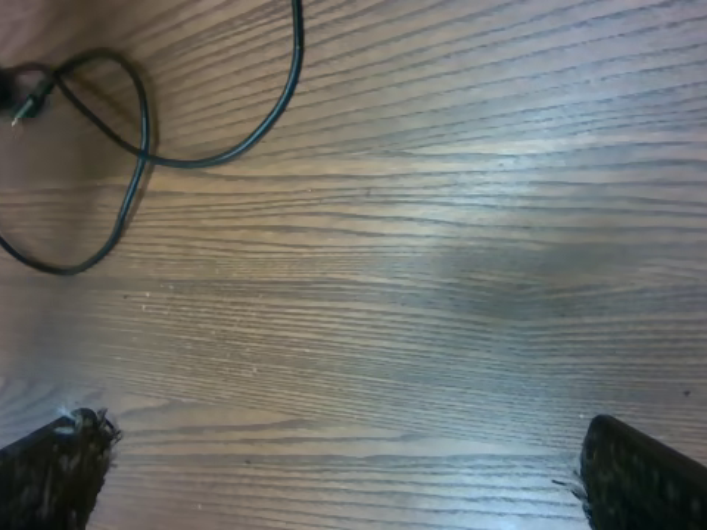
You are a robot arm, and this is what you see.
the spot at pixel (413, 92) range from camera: 10.0 inches
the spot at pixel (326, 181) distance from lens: 11.0 inches
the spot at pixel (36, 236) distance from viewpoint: 14.8 inches
